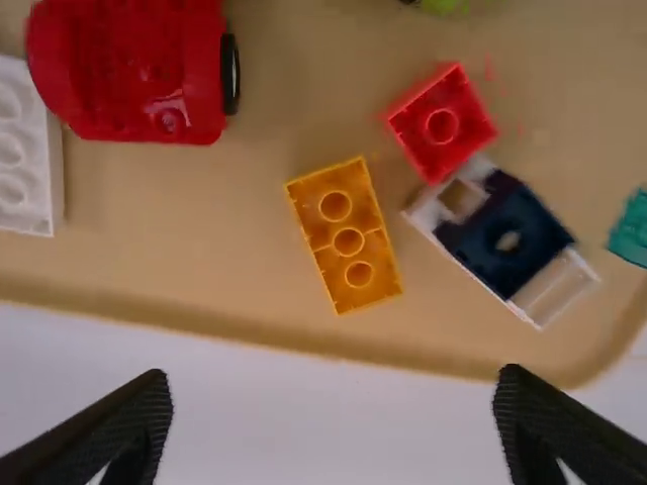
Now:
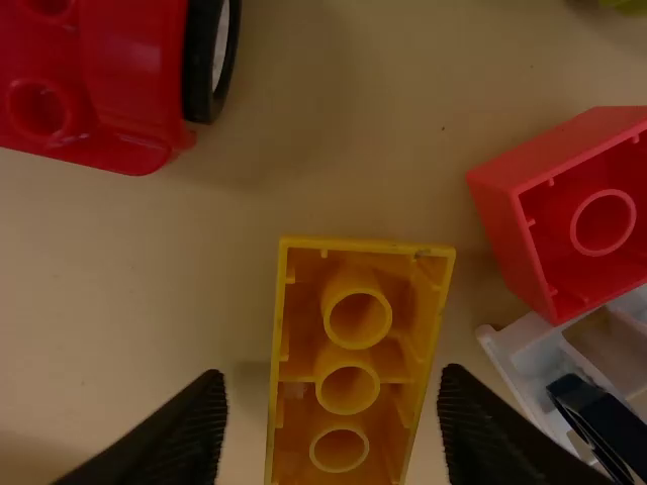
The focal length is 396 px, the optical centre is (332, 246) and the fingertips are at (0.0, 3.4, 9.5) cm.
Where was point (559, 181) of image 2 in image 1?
[412, 109]
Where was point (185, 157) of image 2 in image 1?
[227, 132]
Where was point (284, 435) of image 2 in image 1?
[328, 276]
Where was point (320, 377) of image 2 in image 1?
[332, 241]
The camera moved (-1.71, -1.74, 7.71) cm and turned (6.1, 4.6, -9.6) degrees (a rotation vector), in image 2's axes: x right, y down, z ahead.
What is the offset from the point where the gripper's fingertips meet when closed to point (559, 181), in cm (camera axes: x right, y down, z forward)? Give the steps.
Match in image 1: (412, 109)
Lens distortion: small
Corrected for the turn = (412, 109) rotated by (-6.1, -4.6, 9.6) degrees = (395, 168)
Shift in x = 395 - 559 = -164 px
Pixels from centre = 395 - 332 = 63 px
Depth = (focal length * move right - pixels from centre * move ahead) / shift = (396 * (-1.71) - 63 * 7.71) / (-164) = (-677.16 - 485.73) / (-164) = -1162.89 / (-164) = 7.1 cm
Right of the camera = (x - centre x) * depth / focal length = (559 - 332) * 7.1 / 396 = 4.1 cm
Down from the camera = (y - centre y) * depth / focal length = (181 - 246) * 7.1 / 396 = -1.2 cm
From the fingertips = (right, down, depth) - fingertips = (4.1, -1.2, 7.1) - (0.0, 3.4, 9.5) = (4.1, -4.6, -2.4) cm
Between the fingers? no
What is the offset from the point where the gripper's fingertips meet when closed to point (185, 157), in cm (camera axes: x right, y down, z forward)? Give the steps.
Match in image 1: (227, 132)
Lens distortion: small
Corrected for the turn = (227, 132) rotated by (-6.1, -4.6, 9.6) degrees = (213, 156)
Shift in x = 213 - 185 = 28 px
Pixels from centre = 213 - 332 = -119 px
Depth = (focal length * move right - pixels from centre * move ahead) / shift = (396 * (-1.71) - (-119) * 7.71) / 28 = (-677.16 - (-917.49)) / 28 = 240.33 / 28 = 8.6 cm
Right of the camera = (x - centre x) * depth / focal length = (185 - 332) * 8.6 / 396 = -3.2 cm
Down from the camera = (y - centre y) * depth / focal length = (157 - 246) * 8.6 / 396 = -1.9 cm
From the fingertips = (right, down, depth) - fingertips = (-3.2, -1.9, 8.6) - (0.0, 3.4, 9.5) = (-3.2, -5.3, -0.9) cm
Between the fingers? no
